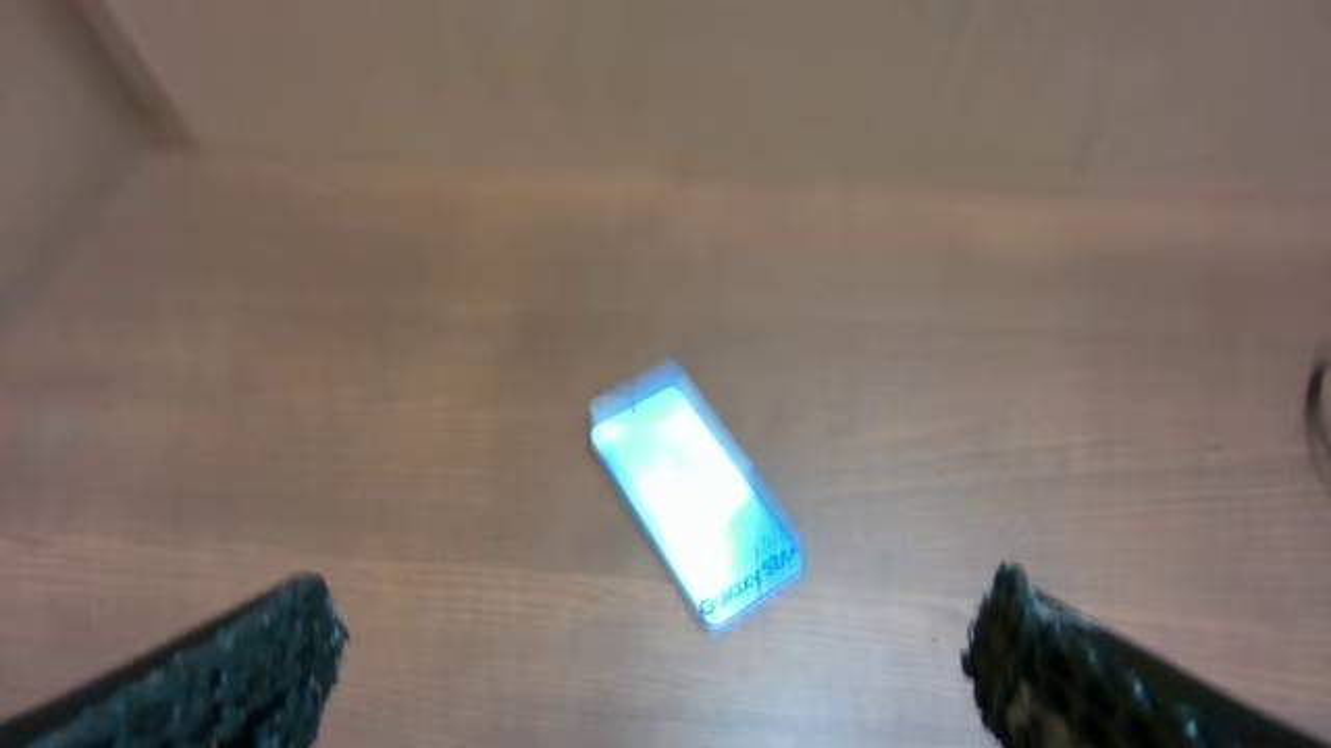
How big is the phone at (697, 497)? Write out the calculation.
Actual span ≈ 17.5 cm
Endpoints: (628, 386), (761, 599)
Apparent span = √((761 − 628)² + (599 − 386)²) = 251 px
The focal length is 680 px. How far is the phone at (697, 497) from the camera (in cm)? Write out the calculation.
Depth = focal length × actual span ÷ apparent span = 680 × 17.5 ÷ 251 = 47.4 cm
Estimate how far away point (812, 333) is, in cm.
52.0
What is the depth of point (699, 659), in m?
0.40
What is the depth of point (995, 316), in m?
0.53
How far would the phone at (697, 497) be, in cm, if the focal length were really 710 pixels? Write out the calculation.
Depth = focal length × actual span ÷ apparent span = 710 × 17.5 ÷ 251 = 49.5 cm
